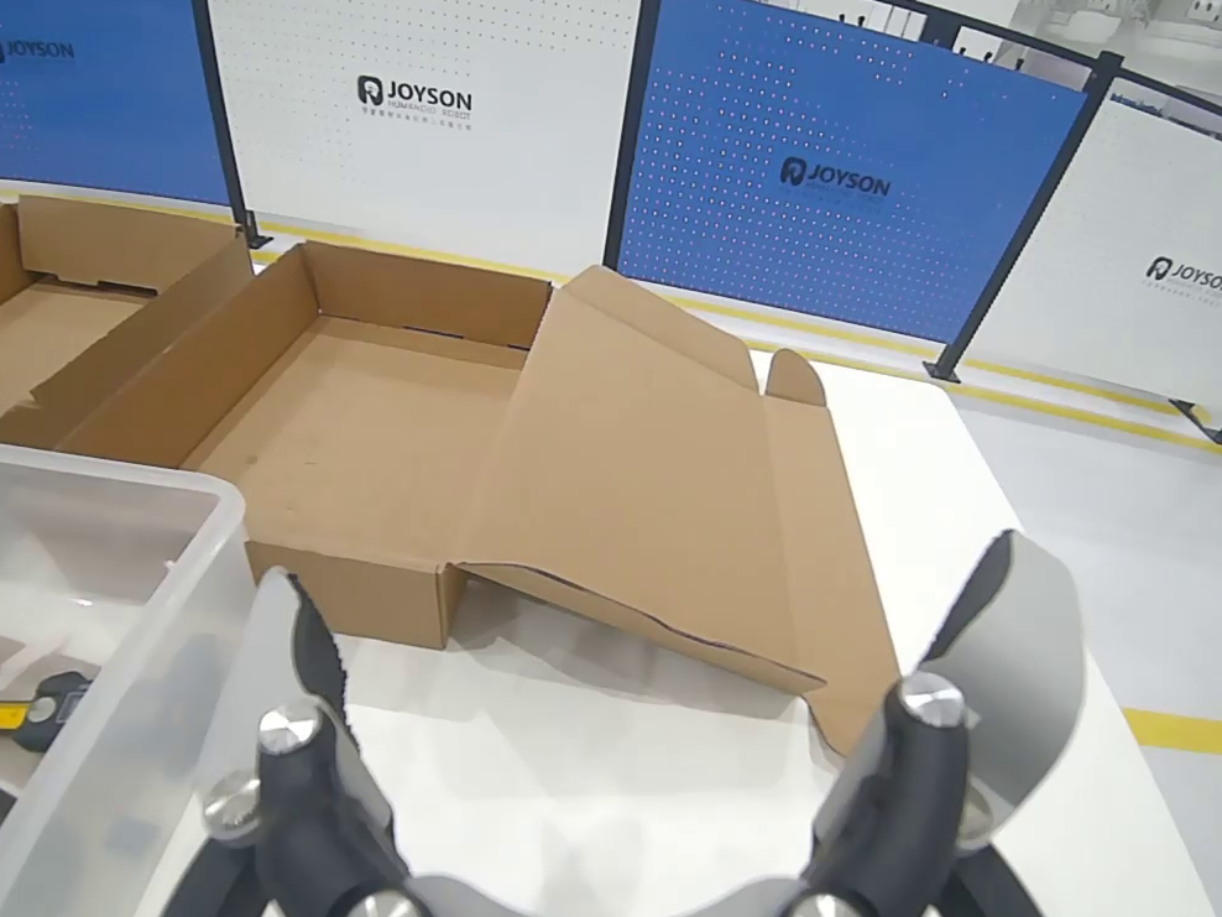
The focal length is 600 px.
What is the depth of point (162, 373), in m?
0.351
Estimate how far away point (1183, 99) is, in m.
1.776
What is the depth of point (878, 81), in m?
1.834
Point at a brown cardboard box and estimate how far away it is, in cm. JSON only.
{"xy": [621, 473], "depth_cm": 35.7}
